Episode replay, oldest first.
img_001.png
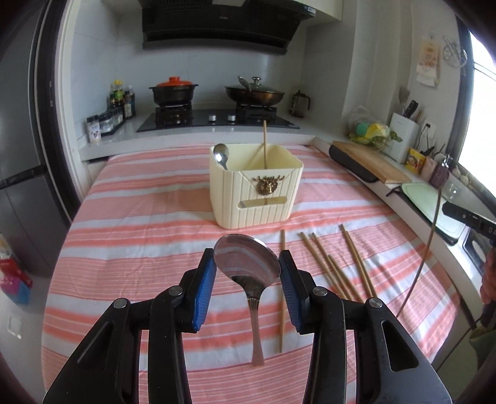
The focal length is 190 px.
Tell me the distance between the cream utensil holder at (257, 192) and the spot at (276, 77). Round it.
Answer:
Around 117 centimeters.
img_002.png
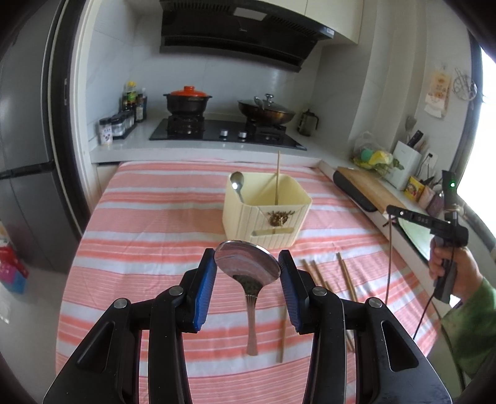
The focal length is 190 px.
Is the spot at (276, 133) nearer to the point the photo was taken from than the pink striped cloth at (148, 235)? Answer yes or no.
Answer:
no
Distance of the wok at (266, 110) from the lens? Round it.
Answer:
It's about 83 centimeters away.
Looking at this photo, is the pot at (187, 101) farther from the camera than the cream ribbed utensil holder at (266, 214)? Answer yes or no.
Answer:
yes
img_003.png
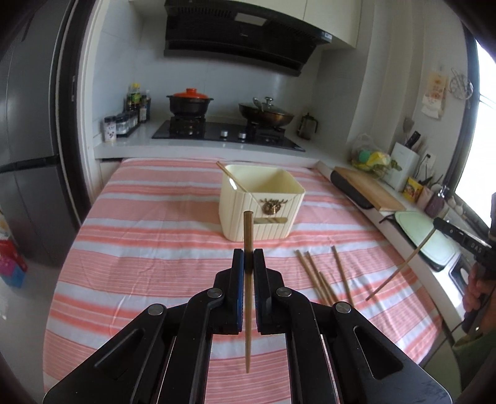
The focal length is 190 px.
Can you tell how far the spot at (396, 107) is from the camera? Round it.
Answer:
73 centimeters.
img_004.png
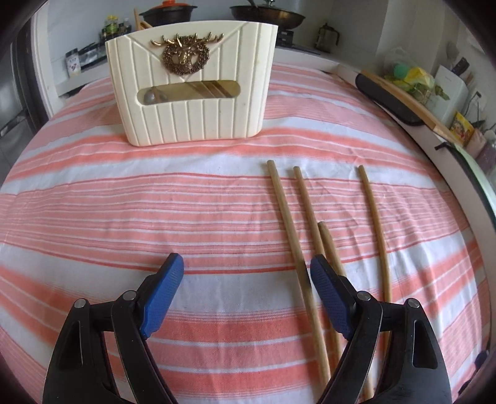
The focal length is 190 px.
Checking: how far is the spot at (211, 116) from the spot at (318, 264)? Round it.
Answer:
Roughly 16 centimeters.
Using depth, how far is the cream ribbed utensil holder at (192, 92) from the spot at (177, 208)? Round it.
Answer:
Somewhere around 10 centimeters.
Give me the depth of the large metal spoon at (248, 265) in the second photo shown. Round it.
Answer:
The large metal spoon at (248, 265) in the second photo shown sits about 12 centimeters away.
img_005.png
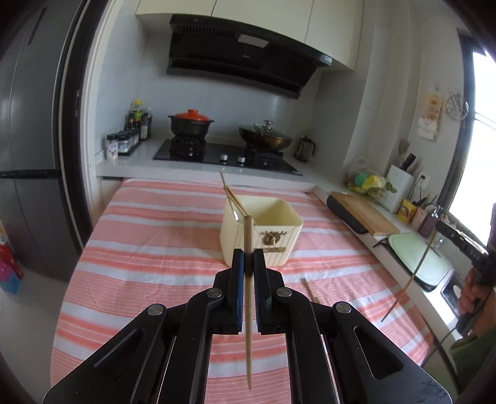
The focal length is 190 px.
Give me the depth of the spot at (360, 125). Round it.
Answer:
That's 91 centimeters.
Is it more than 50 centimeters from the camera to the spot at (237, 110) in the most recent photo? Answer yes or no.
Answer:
yes
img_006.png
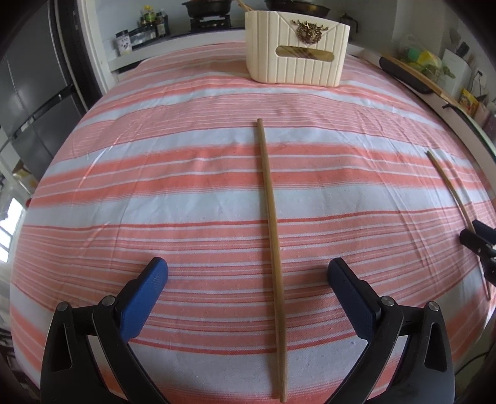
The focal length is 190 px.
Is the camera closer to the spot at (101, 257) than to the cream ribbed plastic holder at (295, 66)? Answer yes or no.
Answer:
yes
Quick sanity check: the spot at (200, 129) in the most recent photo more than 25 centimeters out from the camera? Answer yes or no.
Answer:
no
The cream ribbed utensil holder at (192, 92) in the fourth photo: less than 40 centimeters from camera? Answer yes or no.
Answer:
yes
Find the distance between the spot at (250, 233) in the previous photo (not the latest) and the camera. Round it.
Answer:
It's 13 centimeters away.
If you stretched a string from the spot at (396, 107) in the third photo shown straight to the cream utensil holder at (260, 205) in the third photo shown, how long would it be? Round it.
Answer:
About 105 centimeters, straight-line.
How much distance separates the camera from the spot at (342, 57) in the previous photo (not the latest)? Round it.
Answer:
77 centimeters or so.
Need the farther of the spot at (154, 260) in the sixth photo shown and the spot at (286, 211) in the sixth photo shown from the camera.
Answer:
Probably the spot at (286, 211) in the sixth photo shown.
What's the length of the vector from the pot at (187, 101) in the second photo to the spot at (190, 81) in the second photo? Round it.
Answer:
My estimate is 36 centimeters.
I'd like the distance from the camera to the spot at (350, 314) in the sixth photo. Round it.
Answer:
I'd say 7 centimeters.
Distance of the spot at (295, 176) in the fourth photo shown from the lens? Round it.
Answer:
It's roughly 17 centimeters from the lens.
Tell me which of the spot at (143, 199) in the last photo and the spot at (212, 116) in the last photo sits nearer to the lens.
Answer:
Looks like the spot at (143, 199) in the last photo.
